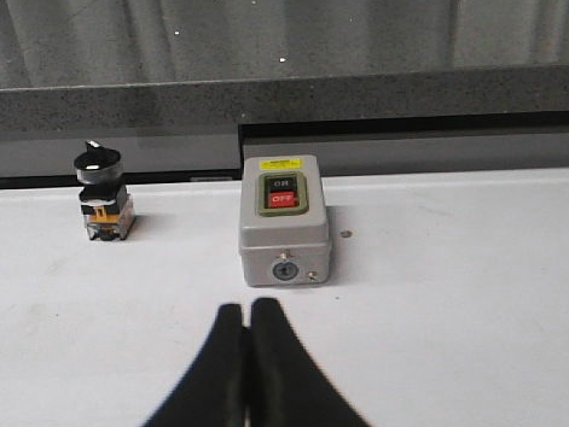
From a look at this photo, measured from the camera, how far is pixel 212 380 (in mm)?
83

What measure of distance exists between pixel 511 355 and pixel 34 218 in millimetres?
369

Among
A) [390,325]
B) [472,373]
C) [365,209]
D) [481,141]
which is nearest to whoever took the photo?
[472,373]

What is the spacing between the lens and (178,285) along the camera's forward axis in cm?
40.6

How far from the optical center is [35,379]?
0.338m

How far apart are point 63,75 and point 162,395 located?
30.8 centimetres

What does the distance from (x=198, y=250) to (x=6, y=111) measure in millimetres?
207

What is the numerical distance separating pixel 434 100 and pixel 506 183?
0.094 metres

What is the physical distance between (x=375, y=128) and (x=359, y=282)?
171mm

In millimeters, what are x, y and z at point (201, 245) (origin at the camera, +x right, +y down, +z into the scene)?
(-63, 24, 446)

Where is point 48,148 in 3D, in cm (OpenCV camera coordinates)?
(-20.9, -5.7, 51.7)

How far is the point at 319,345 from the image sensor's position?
352 mm

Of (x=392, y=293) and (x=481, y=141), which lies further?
(x=481, y=141)

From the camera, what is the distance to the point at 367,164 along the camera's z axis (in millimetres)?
527

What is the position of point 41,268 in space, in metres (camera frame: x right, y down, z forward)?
(-0.176, 0.040, 0.426)

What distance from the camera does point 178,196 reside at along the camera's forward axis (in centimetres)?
51.1

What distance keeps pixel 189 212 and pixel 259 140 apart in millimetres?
91

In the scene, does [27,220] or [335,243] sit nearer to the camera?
[335,243]

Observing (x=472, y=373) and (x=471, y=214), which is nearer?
(x=472, y=373)

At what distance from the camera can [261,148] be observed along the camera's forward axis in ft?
1.703

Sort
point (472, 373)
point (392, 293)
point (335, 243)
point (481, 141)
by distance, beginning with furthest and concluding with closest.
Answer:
point (481, 141)
point (335, 243)
point (392, 293)
point (472, 373)

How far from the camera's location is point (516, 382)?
32.5 centimetres

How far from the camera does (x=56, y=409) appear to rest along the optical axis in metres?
0.319
